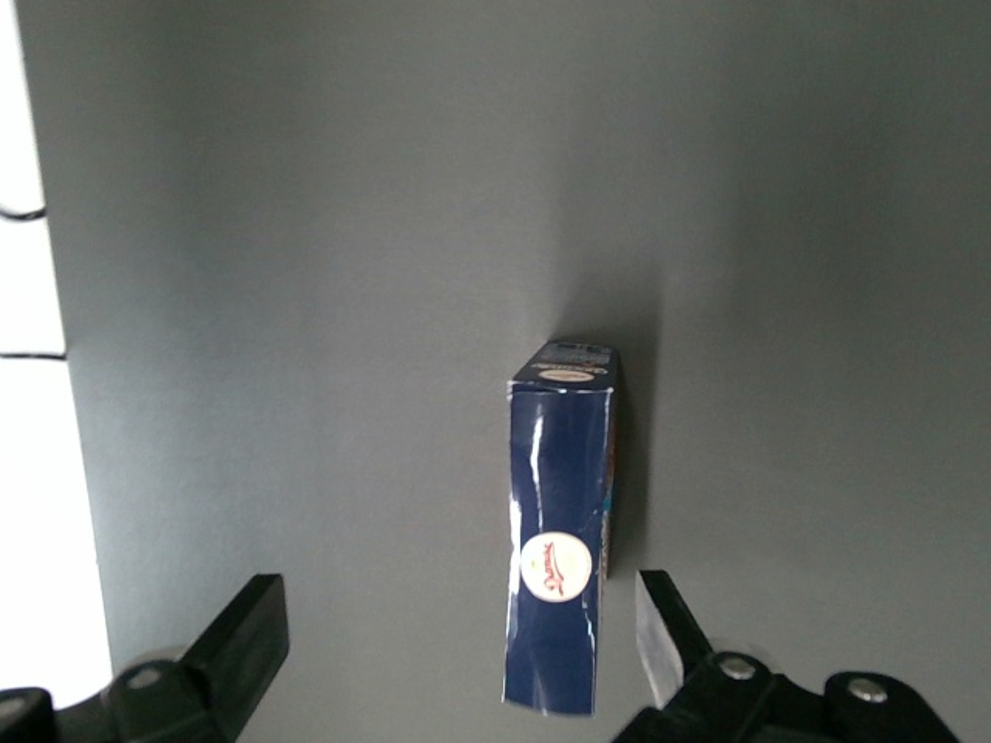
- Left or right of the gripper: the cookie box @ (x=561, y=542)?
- right
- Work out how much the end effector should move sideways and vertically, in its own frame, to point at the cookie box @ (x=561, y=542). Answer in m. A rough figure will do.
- right: 0.04 m, down: 0.02 m
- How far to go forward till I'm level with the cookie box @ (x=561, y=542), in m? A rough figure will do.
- about 0.07 m
